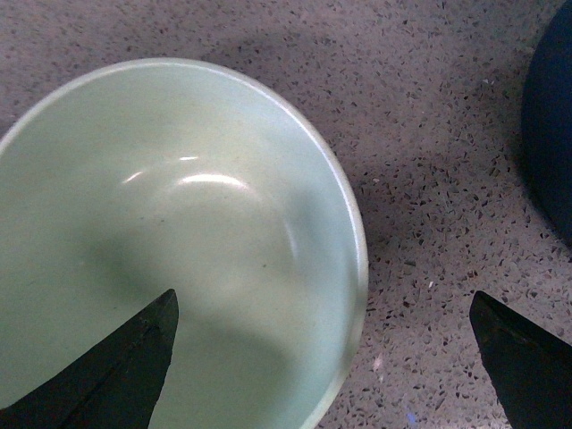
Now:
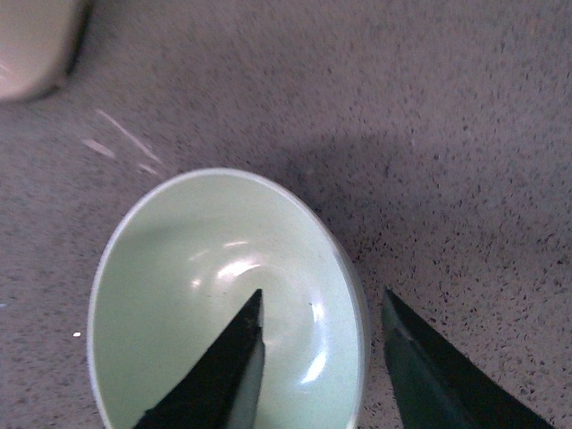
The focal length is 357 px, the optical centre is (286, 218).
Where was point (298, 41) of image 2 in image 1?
out of view
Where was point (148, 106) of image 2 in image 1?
out of view
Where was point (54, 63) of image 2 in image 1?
out of view
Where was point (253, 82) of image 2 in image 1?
out of view
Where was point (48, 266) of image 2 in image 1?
out of view
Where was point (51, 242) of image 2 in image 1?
out of view
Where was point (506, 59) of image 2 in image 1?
out of view
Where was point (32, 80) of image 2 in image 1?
out of view
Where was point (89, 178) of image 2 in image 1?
out of view
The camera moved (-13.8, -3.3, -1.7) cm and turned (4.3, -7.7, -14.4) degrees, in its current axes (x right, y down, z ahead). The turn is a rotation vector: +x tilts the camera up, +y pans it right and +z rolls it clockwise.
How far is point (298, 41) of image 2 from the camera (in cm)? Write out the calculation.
Same point in image 1: out of view, so can't triangulate
Depth ~ 23.9 cm
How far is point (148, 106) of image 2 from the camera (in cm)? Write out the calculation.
Same point in image 1: out of view, so can't triangulate
Depth ~ 25.6 cm
